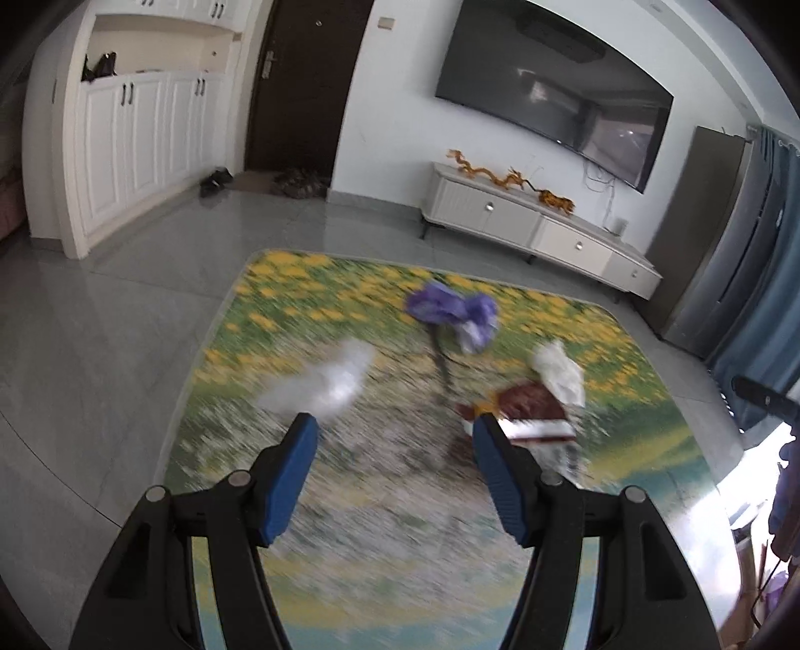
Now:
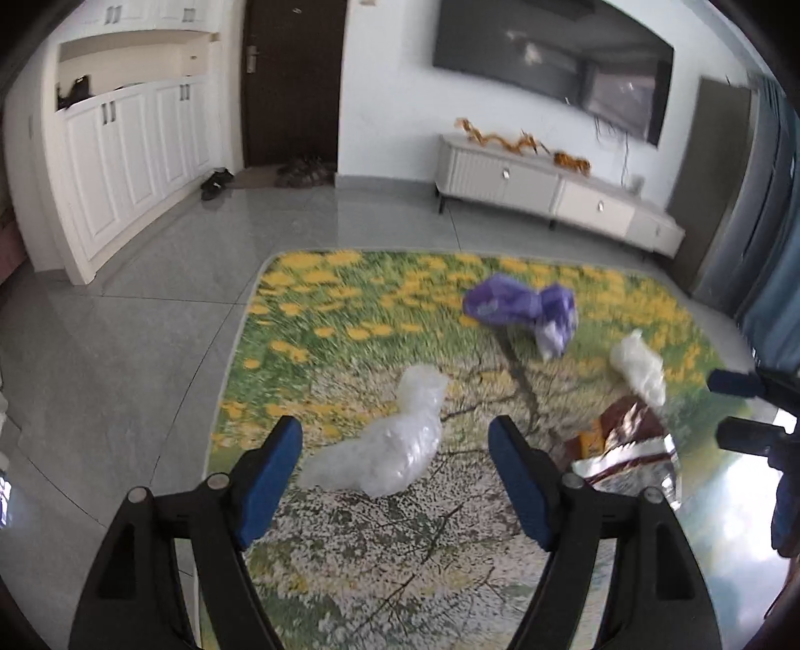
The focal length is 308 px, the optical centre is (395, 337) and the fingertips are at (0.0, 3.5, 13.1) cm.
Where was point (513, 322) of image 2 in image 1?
[443, 321]
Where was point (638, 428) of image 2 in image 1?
[535, 409]
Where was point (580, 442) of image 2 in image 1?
[474, 410]
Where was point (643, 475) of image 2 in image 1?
[544, 452]
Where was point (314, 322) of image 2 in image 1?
[284, 303]
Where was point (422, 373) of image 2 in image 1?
[356, 342]
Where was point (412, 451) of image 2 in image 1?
[335, 390]
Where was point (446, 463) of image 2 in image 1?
[366, 413]
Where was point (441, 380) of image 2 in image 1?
[370, 350]
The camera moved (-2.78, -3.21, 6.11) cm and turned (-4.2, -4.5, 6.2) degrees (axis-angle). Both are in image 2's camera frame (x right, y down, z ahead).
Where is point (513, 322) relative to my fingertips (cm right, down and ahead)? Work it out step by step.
Match in image 1: (443, 321)
Lens distortion: too large to triangulate
Depth ≈ 22.8 cm
Right of the camera ≈ 9.2 cm
Down from the camera ≈ -1.2 cm
From the fingertips = (right, down, depth) - fingertips = (9.2, -1.2, 22.8) - (0.0, 3.5, 13.1) = (9.2, -4.7, 9.7) cm
Would the fingertips close on that exact spot? no
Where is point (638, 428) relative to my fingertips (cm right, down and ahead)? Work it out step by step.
Match in image 1: (535, 409)
Lens distortion: too large to triangulate
Depth ≈ 13.6 cm
Right of the camera ≈ 14.6 cm
Down from the camera ≈ 5.5 cm
From the fingertips = (right, down, depth) - fingertips = (14.6, 5.5, 13.6) - (0.0, 3.5, 13.1) = (14.6, 2.0, 0.5) cm
Would the fingertips close on that exact spot? no
